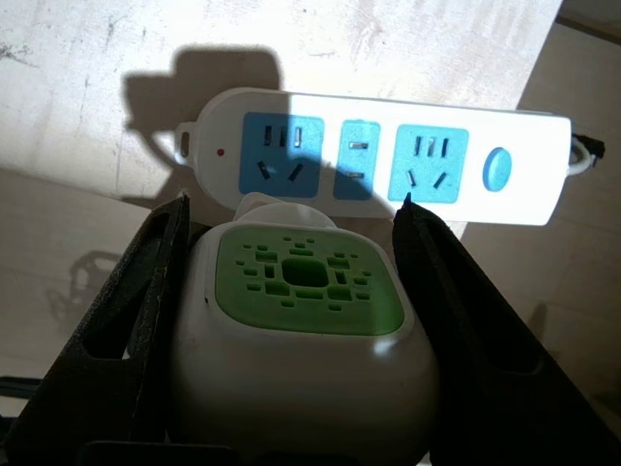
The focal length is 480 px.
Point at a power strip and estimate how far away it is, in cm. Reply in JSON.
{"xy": [337, 153], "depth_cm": 22.0}
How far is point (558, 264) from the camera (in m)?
1.094
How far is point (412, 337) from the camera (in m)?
0.083
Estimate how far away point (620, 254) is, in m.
1.104
